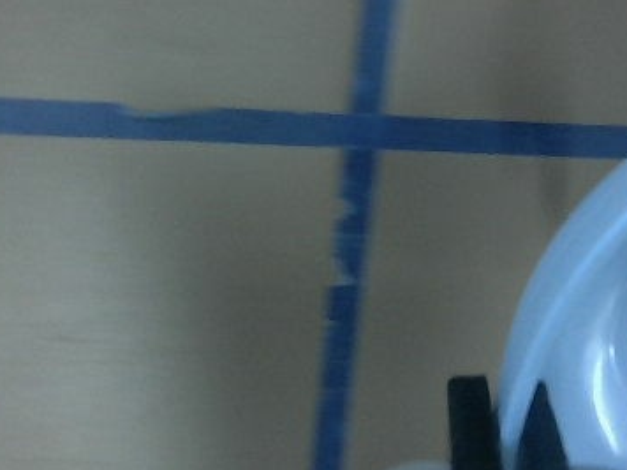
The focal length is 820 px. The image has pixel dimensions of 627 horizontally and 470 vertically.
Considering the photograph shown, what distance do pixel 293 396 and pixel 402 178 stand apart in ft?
0.254

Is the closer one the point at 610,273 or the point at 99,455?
the point at 610,273

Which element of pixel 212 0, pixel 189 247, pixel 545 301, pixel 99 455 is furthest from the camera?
pixel 99 455

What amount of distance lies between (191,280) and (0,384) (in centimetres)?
6.5

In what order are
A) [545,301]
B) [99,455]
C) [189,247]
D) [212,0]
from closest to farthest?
[545,301]
[212,0]
[189,247]
[99,455]

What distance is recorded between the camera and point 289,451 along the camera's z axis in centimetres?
26.7

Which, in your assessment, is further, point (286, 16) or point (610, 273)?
point (286, 16)

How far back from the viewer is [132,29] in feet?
0.742

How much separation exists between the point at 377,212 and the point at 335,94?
0.123ft

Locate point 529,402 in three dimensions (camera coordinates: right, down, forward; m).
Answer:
(0.039, 0.030, 0.147)

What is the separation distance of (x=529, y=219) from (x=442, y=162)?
0.105 feet

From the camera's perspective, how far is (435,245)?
0.245 meters

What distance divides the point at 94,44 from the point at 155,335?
8.7 cm

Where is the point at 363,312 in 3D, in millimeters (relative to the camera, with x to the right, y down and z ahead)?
(15, 24, 252)

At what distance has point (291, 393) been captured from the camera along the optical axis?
261mm

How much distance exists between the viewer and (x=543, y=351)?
163 mm

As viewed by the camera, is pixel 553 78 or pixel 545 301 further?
pixel 553 78

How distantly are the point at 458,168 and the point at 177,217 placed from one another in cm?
8.3

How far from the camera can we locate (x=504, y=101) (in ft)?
0.756

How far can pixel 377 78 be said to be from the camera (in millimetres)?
229

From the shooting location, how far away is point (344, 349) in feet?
0.839

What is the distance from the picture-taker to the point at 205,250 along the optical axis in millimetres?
246

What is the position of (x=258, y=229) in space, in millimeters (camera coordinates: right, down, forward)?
(-16, -2, 244)
